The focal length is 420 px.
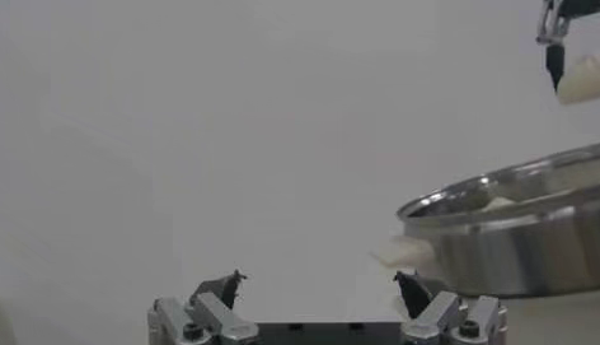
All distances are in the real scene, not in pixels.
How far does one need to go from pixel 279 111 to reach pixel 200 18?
0.648 ft

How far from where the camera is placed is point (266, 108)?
706 millimetres

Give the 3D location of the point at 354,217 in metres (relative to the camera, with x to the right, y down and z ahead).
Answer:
(0.093, 0.077, 0.726)

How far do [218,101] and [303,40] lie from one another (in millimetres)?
179

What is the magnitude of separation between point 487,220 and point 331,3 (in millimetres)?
535

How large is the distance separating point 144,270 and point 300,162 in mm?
312

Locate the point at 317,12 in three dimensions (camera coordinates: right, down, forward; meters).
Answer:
(0.029, -0.273, 0.723)

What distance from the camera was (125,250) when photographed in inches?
26.29

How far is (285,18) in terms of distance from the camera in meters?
0.71

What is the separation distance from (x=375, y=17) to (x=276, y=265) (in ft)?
1.52

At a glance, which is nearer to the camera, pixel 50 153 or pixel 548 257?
pixel 548 257

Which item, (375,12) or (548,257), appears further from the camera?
(375,12)

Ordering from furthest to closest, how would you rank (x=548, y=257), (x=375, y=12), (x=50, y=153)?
(x=375, y=12) > (x=50, y=153) > (x=548, y=257)

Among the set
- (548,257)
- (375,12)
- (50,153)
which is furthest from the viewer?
(375,12)

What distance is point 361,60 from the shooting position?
0.74 metres

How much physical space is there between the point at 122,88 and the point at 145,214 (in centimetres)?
20.5

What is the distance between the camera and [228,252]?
69.3 cm

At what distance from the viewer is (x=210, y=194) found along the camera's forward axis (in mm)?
690

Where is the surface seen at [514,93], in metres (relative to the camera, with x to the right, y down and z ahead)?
(0.398, -0.146, 0.782)

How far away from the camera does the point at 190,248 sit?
0.68m

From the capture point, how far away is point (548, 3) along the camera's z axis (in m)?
0.49

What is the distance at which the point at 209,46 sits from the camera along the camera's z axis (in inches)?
27.23

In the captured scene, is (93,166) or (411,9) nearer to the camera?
(93,166)
